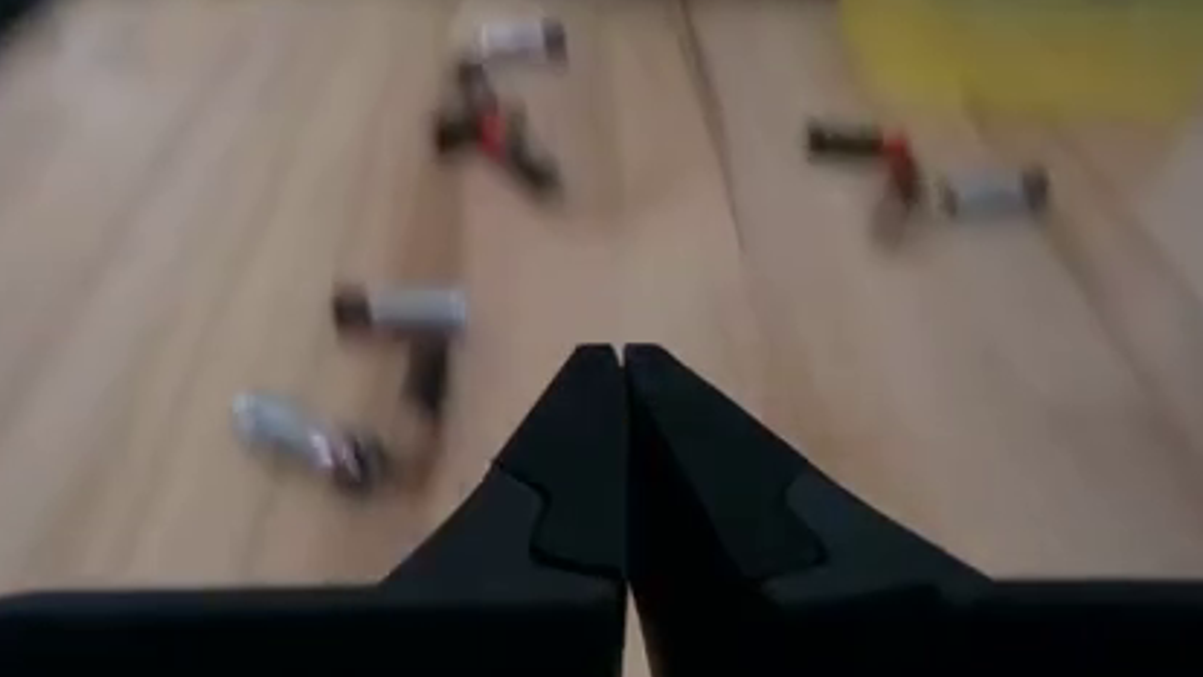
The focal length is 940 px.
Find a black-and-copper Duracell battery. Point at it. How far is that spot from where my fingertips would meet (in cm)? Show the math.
Where the fingertips would meet: pixel (622, 388), depth ≈ 11.0 cm
Black-and-copper Duracell battery: pixel (396, 312), depth ≈ 34.8 cm
Forward = object depth - fingertip depth = 34.8 - 11.0 = 23.8 cm
Right of the fingertips ≈ -6.1 cm
Down from the fingertips ≈ 1.4 cm
Distance = √(forward² + right² + down²) = √(23.8² + (-6.1)² + 1.4²) = 24.6 cm
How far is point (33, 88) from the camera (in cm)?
48.1
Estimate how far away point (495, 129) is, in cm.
44.6
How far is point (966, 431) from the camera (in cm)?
31.7
